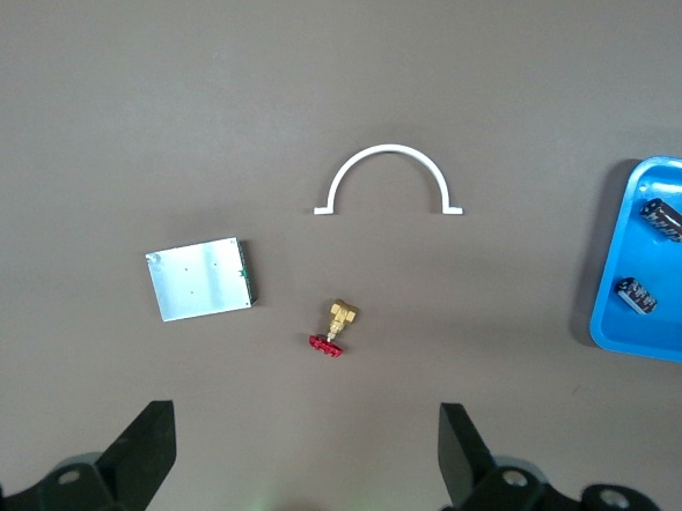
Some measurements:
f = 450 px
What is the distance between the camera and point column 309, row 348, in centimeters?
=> about 65.9cm
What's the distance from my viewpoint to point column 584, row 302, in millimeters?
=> about 632mm
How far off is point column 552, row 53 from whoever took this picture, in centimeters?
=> about 58.2cm
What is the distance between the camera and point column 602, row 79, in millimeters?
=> about 585mm
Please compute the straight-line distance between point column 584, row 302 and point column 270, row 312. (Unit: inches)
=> about 17.6in
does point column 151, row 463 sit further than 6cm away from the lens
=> yes
